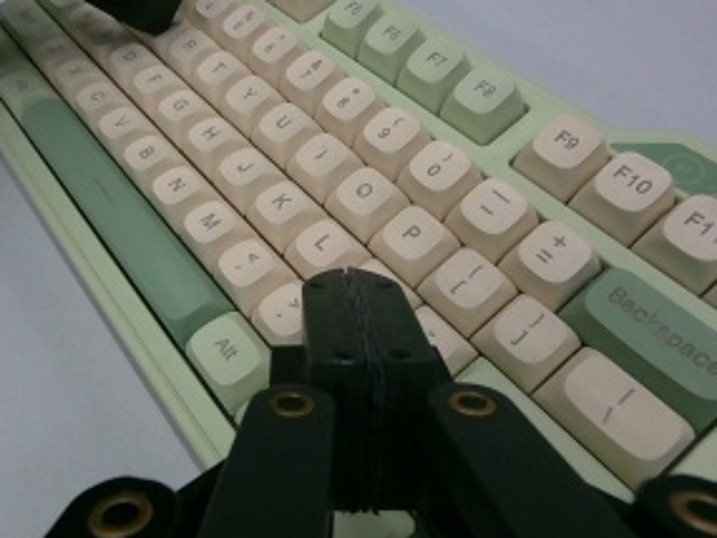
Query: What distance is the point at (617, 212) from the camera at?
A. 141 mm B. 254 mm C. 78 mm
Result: A
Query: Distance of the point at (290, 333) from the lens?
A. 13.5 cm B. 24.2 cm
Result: A
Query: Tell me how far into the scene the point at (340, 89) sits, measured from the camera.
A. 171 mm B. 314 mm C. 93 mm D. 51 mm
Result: A
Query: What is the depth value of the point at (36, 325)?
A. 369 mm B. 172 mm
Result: B
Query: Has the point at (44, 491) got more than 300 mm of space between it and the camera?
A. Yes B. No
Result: B
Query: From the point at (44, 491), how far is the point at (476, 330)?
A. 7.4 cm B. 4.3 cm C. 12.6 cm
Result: C
